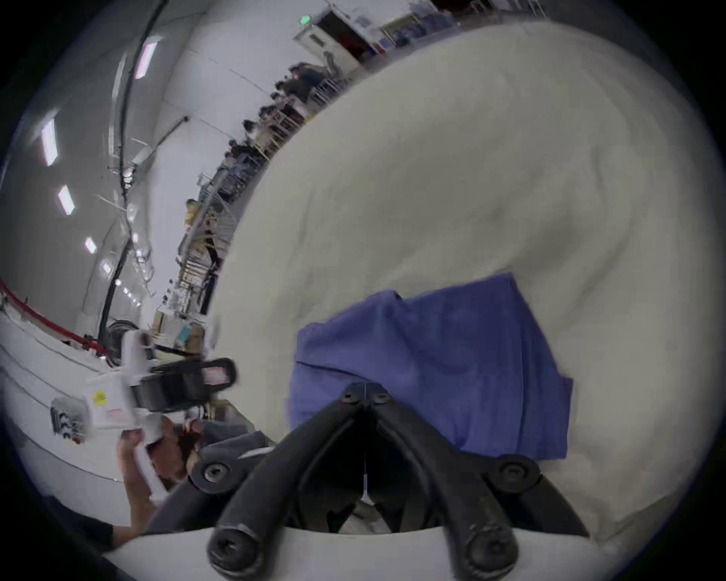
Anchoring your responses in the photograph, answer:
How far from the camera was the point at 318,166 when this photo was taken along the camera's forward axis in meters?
0.557

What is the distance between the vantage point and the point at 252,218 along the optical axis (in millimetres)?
939

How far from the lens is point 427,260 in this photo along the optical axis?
9.17 inches

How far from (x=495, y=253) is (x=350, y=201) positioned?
27.5 cm

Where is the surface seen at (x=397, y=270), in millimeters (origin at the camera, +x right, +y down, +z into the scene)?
(41, -24, 255)

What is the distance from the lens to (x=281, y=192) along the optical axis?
2.399 feet

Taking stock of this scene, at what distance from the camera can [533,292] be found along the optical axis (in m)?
0.151

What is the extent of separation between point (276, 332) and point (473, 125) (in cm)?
50.7

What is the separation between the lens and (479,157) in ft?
0.715

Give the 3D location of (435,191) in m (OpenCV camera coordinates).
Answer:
(0.094, -0.129, 0.251)

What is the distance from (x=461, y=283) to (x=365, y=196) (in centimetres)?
23.0

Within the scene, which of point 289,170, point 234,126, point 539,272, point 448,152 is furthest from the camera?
point 234,126

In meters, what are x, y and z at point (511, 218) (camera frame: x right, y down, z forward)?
(0.151, -0.073, 0.176)

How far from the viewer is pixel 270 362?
0.389 m

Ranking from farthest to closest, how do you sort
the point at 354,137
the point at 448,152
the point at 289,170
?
the point at 289,170
the point at 354,137
the point at 448,152

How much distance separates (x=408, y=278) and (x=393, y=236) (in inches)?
2.62

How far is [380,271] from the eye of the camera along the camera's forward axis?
273mm

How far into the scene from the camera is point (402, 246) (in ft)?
0.860

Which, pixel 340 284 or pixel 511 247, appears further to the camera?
pixel 340 284

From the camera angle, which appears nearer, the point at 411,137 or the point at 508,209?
the point at 508,209

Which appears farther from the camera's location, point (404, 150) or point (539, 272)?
point (404, 150)

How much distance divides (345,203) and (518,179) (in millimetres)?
293

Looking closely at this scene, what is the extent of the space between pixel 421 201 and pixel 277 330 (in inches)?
13.66
